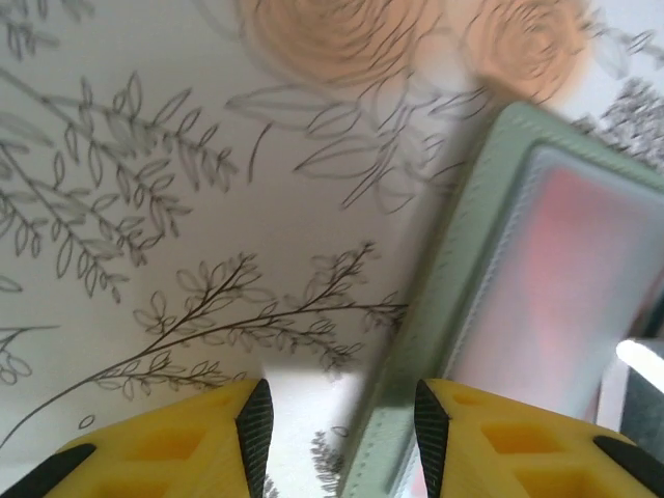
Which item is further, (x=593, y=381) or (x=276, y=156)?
(x=593, y=381)

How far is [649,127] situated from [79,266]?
133 millimetres

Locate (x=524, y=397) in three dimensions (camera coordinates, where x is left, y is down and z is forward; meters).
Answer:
(-0.049, 0.039, 0.105)

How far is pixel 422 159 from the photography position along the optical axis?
0.087 m

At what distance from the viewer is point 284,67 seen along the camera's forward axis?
75mm

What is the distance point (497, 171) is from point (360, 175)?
29mm

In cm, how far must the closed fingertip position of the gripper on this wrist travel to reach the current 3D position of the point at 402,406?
1.6

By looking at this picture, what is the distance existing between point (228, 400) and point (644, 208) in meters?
0.106

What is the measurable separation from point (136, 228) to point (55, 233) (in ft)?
0.046

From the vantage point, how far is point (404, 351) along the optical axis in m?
0.096

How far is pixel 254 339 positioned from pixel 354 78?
59mm

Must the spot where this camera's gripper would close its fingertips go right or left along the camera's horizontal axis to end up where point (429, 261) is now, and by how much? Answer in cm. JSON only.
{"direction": "right", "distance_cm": 2.0}

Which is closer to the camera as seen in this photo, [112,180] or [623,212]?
[112,180]

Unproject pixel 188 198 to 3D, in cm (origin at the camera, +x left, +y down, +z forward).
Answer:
(2.8, -1.0, 7.8)

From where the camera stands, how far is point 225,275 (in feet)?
0.276

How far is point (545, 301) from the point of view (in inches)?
3.80

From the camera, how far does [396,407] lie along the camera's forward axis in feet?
0.324

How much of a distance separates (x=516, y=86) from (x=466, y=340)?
0.191 ft

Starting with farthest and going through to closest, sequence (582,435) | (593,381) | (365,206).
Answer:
(593,381) → (365,206) → (582,435)

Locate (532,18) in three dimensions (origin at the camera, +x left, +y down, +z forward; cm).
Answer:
(-4.1, -4.8, 8.3)

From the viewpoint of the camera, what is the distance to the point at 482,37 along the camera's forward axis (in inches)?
3.24

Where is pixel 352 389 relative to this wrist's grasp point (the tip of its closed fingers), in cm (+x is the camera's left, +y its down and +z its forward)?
(-0.2, 0.0, 0.7)

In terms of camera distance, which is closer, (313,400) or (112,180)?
(112,180)

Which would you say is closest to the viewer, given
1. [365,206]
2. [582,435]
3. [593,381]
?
[582,435]

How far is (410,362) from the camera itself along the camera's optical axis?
9.5 cm

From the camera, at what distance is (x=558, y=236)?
9.2 cm

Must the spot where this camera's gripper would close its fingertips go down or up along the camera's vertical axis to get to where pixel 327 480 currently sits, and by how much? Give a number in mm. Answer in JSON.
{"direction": "down", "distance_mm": 28}
